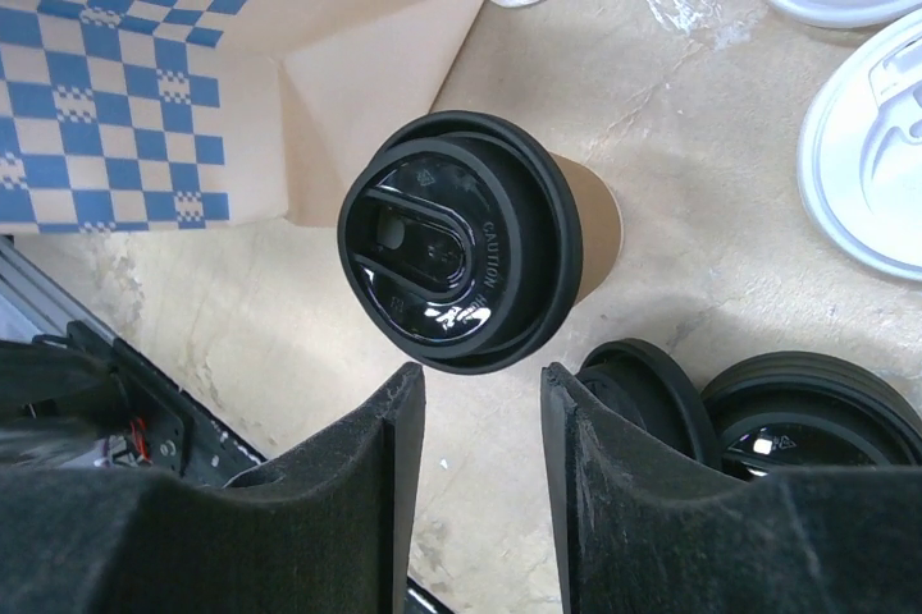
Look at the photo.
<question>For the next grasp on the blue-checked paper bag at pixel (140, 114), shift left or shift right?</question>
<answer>Left</answer>
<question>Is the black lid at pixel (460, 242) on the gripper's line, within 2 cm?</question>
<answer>Yes</answer>
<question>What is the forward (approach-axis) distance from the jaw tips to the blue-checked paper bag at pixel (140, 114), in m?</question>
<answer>0.100 m</answer>
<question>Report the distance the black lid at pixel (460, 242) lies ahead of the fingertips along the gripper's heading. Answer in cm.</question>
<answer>4.5 cm</answer>
